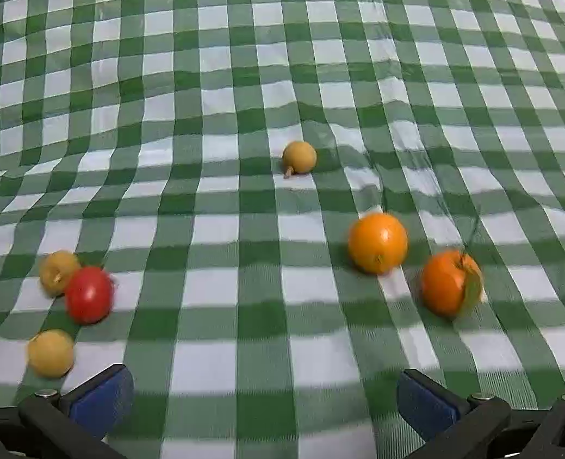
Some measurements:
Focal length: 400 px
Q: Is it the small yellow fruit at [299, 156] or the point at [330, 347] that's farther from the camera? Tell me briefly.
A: The small yellow fruit at [299, 156].
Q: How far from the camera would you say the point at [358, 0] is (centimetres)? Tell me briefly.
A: I'd estimate 41.0 centimeters.
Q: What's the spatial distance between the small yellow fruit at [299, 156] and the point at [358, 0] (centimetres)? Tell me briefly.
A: 23.7 centimeters or so.
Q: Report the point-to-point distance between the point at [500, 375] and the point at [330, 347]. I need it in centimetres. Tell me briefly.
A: I get 9.1 centimeters.
